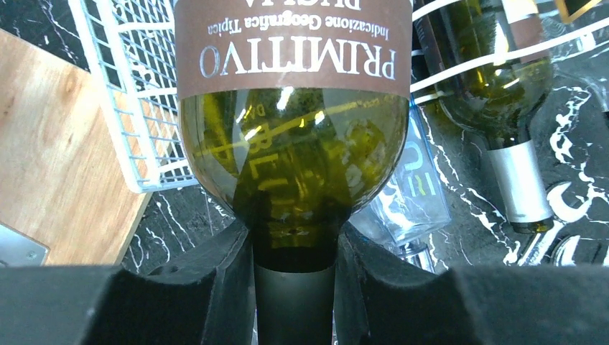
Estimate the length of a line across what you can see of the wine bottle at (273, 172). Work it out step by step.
True size ≈ 6.4 cm
Edges: (193, 172), (391, 172)
Size in pixels = 391 − 193 = 198 px
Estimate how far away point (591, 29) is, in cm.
16.7
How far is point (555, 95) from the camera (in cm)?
26.9
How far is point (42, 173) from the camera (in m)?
0.30
